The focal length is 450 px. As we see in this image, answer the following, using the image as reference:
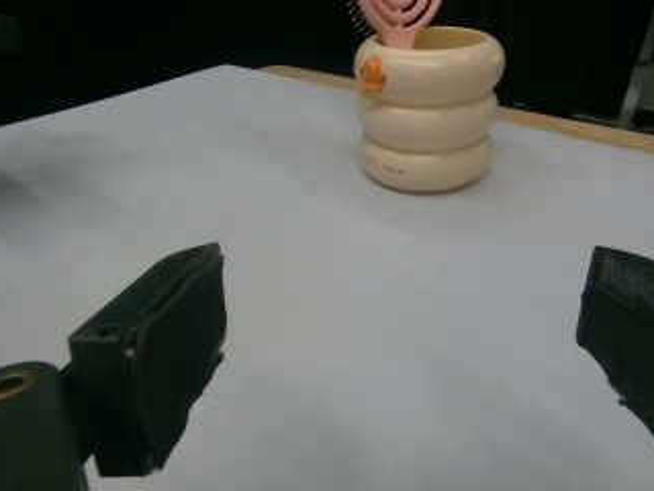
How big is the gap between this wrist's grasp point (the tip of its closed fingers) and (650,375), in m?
0.058

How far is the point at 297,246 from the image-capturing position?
0.282 meters

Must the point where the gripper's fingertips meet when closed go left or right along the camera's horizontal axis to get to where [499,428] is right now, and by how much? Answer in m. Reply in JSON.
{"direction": "right", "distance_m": 0.051}

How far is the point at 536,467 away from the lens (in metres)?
0.156

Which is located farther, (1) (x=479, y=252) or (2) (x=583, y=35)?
(2) (x=583, y=35)

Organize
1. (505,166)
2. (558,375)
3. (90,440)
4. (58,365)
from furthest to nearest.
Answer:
(505,166) > (58,365) > (558,375) > (90,440)

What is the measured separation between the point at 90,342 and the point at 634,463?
0.597 ft

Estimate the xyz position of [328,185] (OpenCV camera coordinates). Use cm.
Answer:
(0.1, -4.7, 34.5)

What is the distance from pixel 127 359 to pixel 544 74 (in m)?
1.895

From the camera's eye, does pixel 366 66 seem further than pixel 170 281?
Yes

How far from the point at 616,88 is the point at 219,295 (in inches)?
73.40

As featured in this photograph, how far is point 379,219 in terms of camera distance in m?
0.299

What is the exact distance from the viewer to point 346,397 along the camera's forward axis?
188 millimetres

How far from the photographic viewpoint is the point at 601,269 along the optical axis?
8.1 cm

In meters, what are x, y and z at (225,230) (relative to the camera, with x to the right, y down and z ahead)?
(-0.067, -0.010, 0.304)

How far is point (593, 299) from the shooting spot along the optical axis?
3.32 inches

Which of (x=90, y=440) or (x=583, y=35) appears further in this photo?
(x=583, y=35)

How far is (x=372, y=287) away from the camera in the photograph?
24.3cm

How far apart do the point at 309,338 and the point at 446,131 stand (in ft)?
0.544

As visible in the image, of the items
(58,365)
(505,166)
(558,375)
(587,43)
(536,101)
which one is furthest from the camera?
(536,101)

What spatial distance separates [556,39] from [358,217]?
1.635 m

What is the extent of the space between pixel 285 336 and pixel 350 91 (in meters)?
0.396

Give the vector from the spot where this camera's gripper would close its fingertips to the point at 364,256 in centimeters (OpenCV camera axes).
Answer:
(0.7, 0.0, 15.5)

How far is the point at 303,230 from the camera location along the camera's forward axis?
0.296m

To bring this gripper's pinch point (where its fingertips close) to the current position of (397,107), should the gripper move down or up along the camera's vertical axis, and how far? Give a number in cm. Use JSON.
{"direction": "up", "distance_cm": 9.8}

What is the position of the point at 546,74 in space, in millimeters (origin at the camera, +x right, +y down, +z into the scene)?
(829, -644, 1614)

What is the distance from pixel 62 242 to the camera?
30.8cm
